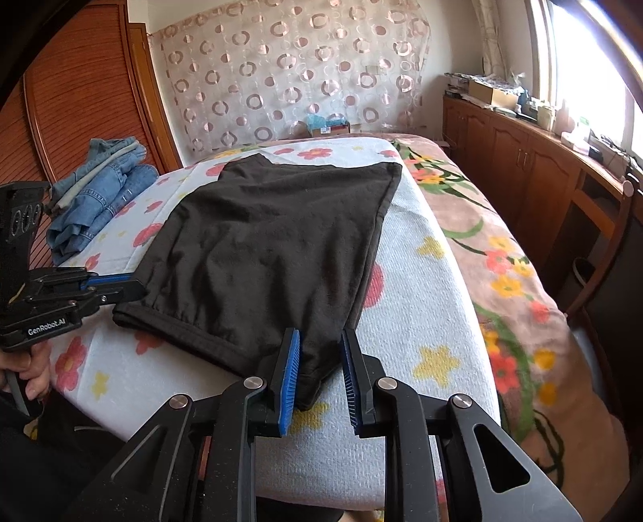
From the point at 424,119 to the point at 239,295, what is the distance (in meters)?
2.224

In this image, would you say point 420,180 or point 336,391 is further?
point 420,180

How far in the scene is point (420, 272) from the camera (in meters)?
0.209

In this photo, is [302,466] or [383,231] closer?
[302,466]

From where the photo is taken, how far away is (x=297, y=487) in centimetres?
9.7

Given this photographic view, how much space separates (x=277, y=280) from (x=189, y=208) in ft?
0.515

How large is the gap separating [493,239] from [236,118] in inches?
81.96

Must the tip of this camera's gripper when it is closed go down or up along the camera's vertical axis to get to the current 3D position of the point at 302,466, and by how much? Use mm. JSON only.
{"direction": "down", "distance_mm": 68}

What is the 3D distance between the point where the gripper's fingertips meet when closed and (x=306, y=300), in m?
0.047

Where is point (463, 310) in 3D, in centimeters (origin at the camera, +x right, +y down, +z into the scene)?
(11.5, 2.9, 17.6)

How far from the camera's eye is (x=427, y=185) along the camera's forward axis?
0.786m

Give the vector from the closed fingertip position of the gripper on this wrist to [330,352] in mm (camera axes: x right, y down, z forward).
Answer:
(5, 10, 15)

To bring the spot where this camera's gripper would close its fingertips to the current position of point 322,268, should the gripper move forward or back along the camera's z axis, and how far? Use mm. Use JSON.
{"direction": "forward", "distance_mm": 64}

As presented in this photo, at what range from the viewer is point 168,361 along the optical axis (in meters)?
0.149

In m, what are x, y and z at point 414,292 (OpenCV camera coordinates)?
(0.077, 0.014, 0.195)

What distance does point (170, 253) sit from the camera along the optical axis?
214mm

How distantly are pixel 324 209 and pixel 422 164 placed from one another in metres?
0.944

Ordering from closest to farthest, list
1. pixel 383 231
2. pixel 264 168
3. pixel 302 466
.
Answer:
pixel 302 466 < pixel 383 231 < pixel 264 168

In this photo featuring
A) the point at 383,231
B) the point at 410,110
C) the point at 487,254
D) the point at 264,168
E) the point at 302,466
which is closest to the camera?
the point at 302,466

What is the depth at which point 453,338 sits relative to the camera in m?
0.160

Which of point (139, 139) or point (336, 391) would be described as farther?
point (139, 139)

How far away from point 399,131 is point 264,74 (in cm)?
121.2

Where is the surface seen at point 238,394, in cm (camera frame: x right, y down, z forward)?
(-2.7, 3.9, 7.3)

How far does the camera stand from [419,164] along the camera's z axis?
0.963 meters

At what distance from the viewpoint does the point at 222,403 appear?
6.7cm

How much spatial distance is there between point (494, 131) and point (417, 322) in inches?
62.87

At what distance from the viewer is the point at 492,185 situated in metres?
1.243
